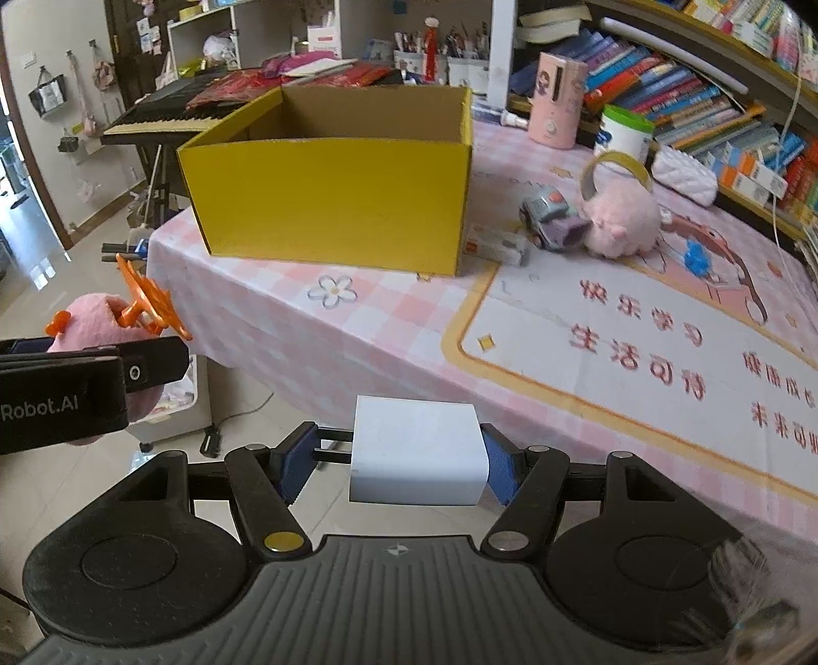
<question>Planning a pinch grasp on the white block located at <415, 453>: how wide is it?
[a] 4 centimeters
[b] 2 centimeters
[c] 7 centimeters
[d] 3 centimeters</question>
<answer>[a]</answer>
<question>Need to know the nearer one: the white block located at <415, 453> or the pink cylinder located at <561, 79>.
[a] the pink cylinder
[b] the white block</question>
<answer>[b]</answer>
